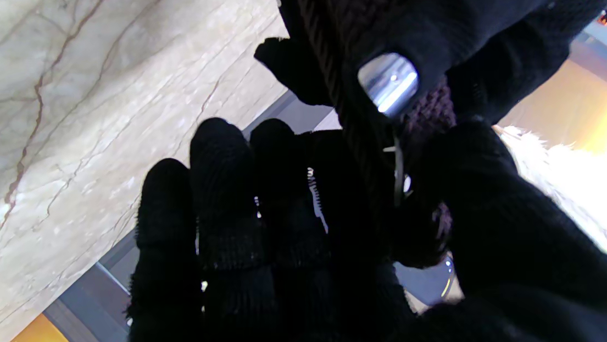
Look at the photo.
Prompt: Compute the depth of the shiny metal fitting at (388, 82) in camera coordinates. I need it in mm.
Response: 78mm

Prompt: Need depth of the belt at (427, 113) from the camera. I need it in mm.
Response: 89mm

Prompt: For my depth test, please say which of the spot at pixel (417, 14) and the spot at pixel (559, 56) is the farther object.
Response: the spot at pixel (559, 56)

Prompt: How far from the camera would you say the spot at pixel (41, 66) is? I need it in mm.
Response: 158mm

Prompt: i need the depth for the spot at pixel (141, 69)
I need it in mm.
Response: 220mm

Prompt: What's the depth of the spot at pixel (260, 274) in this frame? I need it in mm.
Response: 89mm

